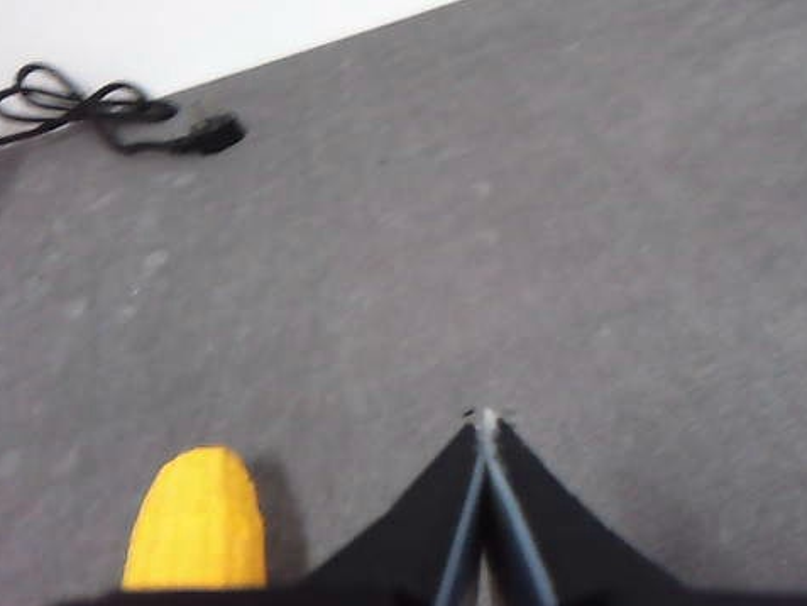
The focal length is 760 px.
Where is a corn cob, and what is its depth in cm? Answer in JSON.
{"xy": [193, 522], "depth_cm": 23.8}
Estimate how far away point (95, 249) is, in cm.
49.1
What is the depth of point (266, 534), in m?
0.277
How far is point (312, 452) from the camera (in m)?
0.304
